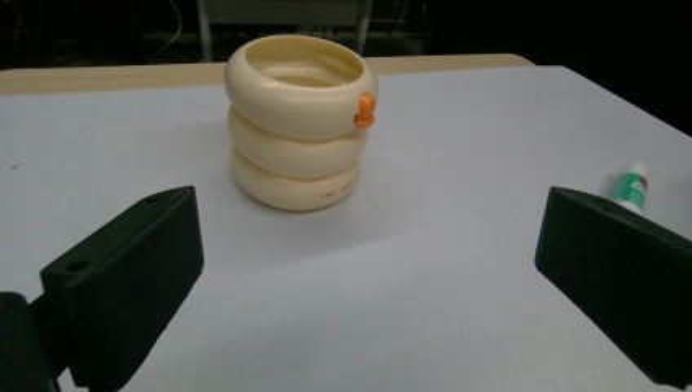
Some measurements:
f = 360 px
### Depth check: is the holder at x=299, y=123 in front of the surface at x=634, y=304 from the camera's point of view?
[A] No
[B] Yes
A

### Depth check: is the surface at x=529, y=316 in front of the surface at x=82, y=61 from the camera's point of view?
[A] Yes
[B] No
A

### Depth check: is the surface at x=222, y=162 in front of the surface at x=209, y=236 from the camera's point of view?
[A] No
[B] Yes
A

